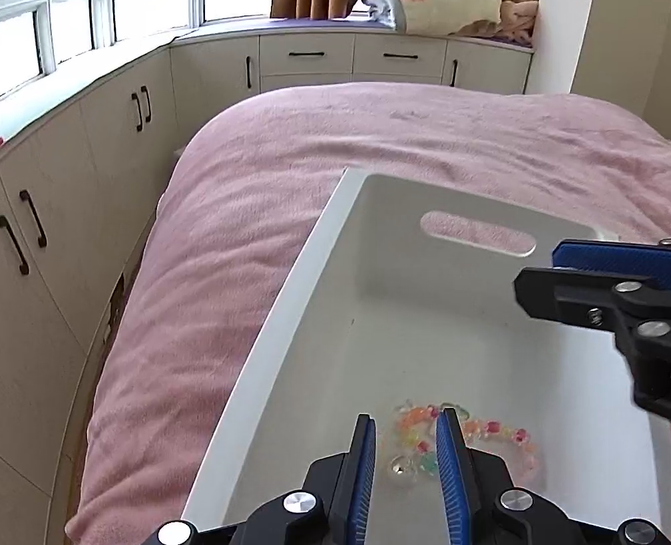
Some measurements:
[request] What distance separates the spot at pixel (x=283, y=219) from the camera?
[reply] 37.6 cm.
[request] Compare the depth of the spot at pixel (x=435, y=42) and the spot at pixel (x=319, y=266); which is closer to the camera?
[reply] The spot at pixel (x=319, y=266).
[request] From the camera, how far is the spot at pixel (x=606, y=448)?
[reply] 15.4 cm.
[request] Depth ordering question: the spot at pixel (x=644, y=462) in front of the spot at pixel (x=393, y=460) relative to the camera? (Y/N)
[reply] Y.
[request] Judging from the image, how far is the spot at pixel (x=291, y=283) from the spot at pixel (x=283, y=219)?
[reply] 20.4 cm.
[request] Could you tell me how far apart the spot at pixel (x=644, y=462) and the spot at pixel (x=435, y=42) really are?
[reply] 161.1 cm.
